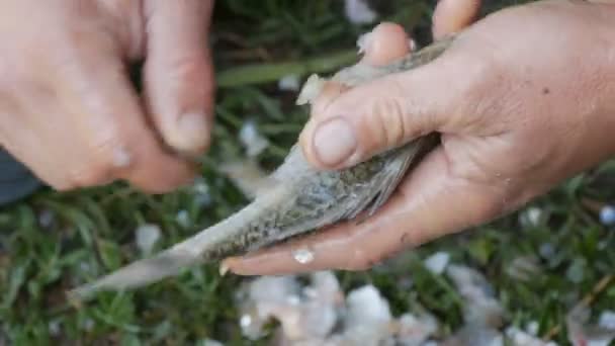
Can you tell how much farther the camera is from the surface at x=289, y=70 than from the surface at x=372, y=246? 5.9 in
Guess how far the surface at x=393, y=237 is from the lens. 20.8 in
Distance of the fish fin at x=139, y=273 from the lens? 19.2 in
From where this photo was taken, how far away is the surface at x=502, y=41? 19.0 in
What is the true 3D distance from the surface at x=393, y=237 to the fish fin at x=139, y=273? 3.8 in
